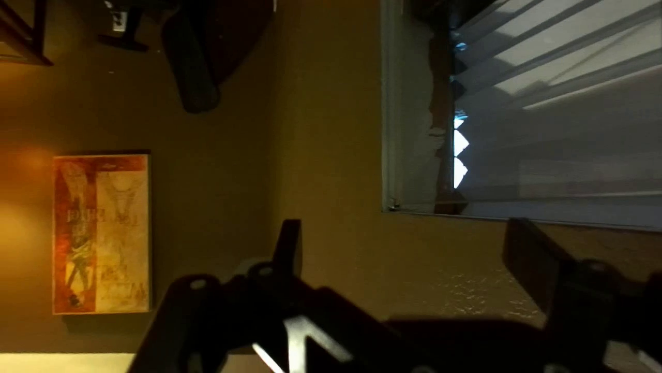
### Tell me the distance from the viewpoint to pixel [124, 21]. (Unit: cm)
~218.8 centimeters

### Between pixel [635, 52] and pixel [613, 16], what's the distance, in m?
~0.047 meters

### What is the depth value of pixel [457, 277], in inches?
~14.7 inches

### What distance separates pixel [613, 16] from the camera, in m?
~0.364 meters

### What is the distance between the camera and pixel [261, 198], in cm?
~216.6 centimeters

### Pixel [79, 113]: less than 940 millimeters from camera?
No

